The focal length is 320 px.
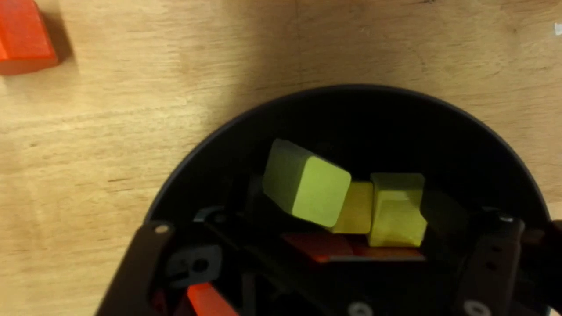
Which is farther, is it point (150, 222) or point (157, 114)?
point (157, 114)

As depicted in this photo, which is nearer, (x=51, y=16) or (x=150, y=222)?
(x=150, y=222)

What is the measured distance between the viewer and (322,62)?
0.174 meters

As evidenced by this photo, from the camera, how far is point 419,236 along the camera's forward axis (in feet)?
0.547

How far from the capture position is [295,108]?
0.128 meters

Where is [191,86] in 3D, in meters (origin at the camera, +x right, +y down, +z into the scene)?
(-0.049, -0.040, 0.174)

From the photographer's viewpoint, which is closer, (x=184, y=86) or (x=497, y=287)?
(x=497, y=287)

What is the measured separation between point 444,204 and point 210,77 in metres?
0.131

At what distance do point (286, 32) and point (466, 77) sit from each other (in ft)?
0.337

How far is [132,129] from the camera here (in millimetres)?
177

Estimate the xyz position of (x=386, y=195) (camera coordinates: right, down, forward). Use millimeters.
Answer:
(51, 18, 158)

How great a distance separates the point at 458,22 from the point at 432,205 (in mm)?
100

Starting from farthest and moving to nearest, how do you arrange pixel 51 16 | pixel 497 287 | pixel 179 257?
pixel 51 16 > pixel 179 257 > pixel 497 287

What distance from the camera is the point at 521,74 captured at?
0.588 ft

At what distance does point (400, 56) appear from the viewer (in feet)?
0.573

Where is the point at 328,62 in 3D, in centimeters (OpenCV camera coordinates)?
(2.5, -5.2, 17.4)

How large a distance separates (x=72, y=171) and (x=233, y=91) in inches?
3.98

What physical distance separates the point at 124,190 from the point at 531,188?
195 mm

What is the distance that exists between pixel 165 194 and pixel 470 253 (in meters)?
0.100

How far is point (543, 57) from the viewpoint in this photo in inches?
7.00

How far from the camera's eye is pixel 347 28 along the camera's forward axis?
17.1cm

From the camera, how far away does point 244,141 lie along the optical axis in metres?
0.142

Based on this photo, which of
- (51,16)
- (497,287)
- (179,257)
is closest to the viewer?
(497,287)
